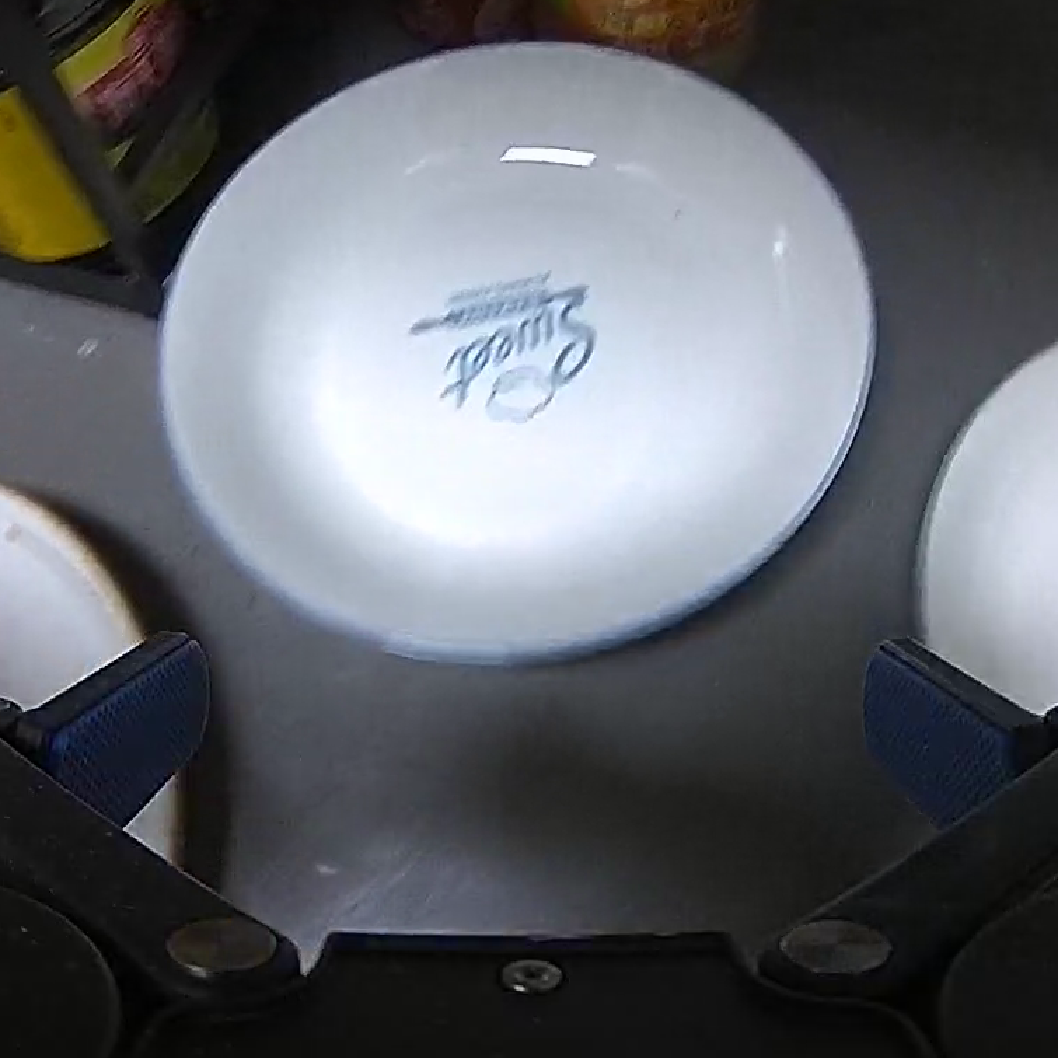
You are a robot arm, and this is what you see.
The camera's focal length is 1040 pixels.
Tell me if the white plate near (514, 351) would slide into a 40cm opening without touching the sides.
Yes
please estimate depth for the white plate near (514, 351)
31.1cm
